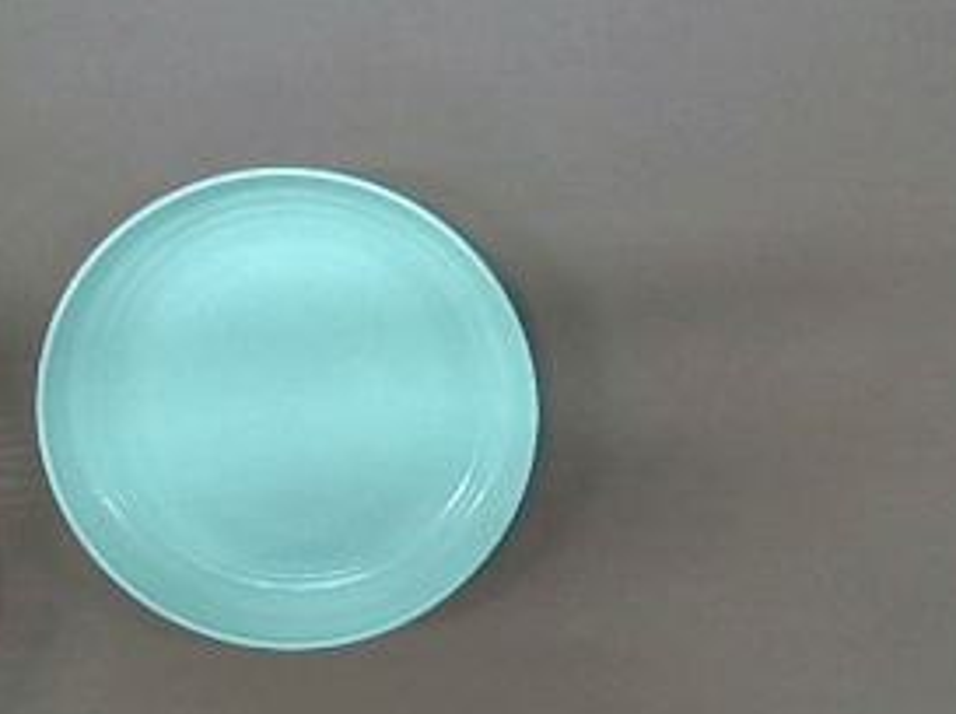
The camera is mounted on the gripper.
Would a 9 cm gap between the fingers be wide enough for the mint-green plate at pixel [285, 362]? Yes or no?
no
what sideways direction should the mint-green plate at pixel [285, 362] move in to be centred in the image horizontally?
right
